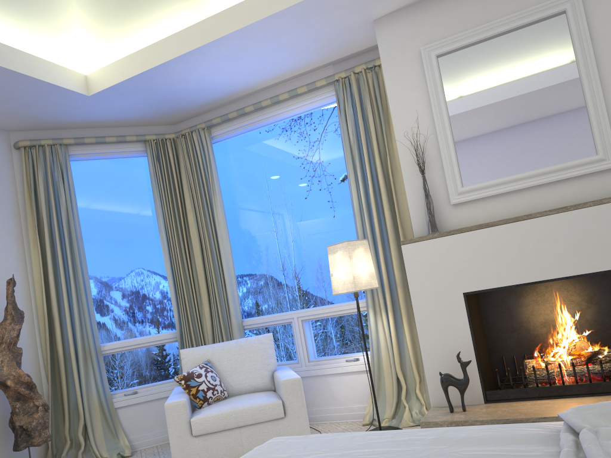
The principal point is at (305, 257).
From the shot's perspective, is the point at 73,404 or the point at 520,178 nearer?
the point at 520,178

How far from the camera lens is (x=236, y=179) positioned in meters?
4.22

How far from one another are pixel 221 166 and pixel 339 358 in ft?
5.90

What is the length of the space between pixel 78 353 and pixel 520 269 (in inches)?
119

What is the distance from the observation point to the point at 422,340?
3.01 metres

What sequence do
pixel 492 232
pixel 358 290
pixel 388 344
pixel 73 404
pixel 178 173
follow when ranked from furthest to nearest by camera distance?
1. pixel 178 173
2. pixel 73 404
3. pixel 388 344
4. pixel 358 290
5. pixel 492 232

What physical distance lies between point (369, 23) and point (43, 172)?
2.57 m

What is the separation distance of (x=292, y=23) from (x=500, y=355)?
2.36 meters

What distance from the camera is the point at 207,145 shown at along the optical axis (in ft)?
13.7

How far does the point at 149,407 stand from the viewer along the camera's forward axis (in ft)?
13.2

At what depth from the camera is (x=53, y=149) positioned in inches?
157

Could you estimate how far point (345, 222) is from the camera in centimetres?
382

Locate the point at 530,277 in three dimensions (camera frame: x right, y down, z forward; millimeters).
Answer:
(1175, 106, 2763)

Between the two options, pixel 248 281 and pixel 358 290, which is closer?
pixel 358 290

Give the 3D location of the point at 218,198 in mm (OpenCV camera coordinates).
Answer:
(-681, -459, 4146)

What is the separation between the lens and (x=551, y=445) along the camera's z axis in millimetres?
1071

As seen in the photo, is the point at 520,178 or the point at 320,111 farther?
the point at 320,111

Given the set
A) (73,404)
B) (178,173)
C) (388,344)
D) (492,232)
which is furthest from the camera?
(178,173)

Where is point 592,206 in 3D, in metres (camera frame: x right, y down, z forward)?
(1.44, -0.26, 2.64)

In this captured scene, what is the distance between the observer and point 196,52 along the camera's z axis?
3.25 metres

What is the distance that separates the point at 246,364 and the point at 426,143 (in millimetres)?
1801

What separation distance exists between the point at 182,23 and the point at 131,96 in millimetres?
679

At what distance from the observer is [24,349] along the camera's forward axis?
372 cm
